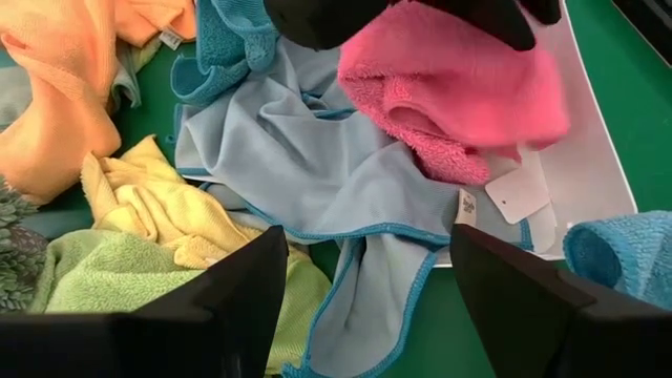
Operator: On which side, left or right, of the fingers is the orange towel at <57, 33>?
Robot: left
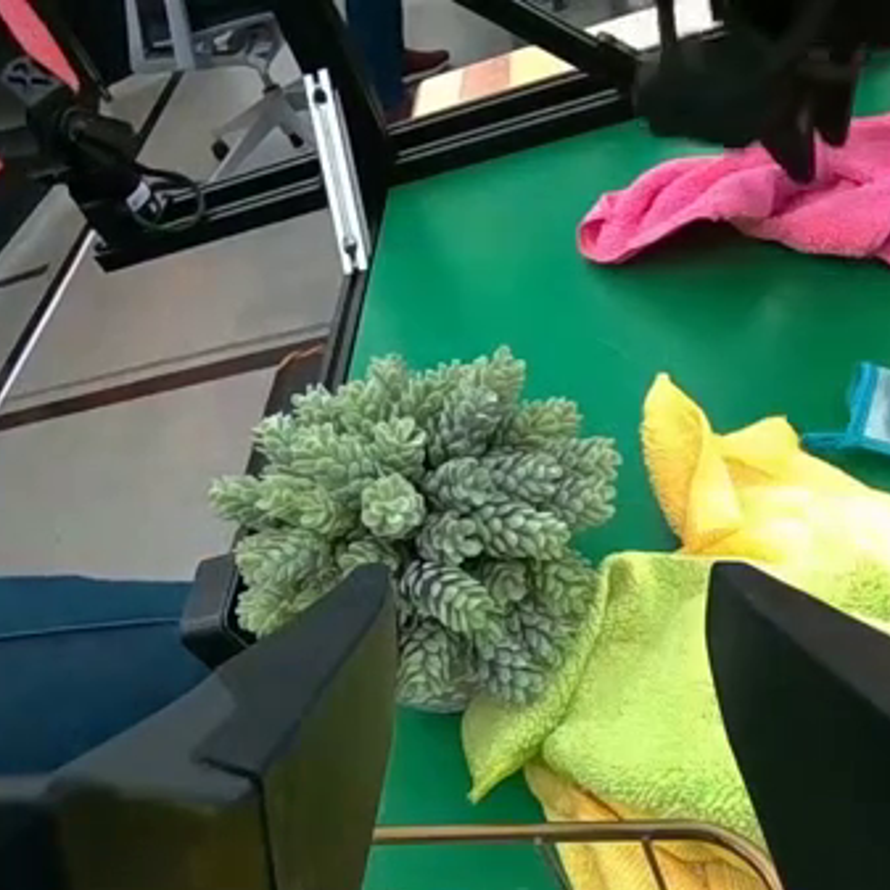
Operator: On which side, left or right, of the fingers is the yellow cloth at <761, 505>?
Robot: right
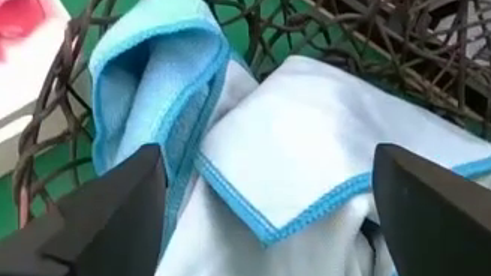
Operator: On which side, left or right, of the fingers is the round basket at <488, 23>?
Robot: right
